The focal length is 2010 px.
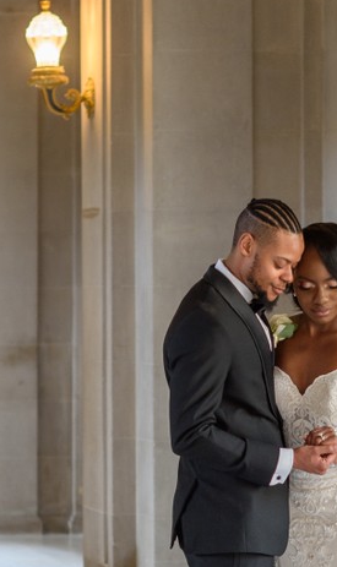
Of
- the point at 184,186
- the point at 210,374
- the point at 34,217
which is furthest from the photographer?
the point at 34,217

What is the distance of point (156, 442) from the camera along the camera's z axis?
11229 millimetres

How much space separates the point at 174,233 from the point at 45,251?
4876 mm

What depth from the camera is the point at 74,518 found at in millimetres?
15752

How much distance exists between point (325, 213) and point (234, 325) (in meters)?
5.41

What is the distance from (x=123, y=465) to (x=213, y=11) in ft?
8.65

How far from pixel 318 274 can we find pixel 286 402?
1.33 ft

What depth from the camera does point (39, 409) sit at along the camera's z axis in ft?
52.2

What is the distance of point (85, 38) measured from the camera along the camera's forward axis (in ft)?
39.8

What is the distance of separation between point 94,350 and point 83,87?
1578 mm

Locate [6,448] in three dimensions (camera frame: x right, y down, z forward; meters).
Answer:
(-1.27, 1.30, 15.74)

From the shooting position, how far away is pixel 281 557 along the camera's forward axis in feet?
20.2

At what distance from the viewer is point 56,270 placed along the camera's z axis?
15973 millimetres

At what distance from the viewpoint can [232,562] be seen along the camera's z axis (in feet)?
19.6

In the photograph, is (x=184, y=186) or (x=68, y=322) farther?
(x=68, y=322)

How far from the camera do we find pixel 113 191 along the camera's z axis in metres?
11.6

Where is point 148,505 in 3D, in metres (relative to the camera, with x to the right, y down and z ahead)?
(-0.11, 1.25, 11.26)

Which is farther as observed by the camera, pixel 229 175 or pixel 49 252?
pixel 49 252

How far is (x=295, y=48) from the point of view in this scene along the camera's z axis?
1141 centimetres

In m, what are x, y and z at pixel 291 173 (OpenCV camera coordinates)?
(0.69, -0.62, 11.37)

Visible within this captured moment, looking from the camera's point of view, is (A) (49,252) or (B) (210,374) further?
(A) (49,252)

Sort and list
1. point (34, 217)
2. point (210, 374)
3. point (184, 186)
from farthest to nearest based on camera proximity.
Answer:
point (34, 217), point (184, 186), point (210, 374)

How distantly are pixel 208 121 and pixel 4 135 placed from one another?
4840 mm
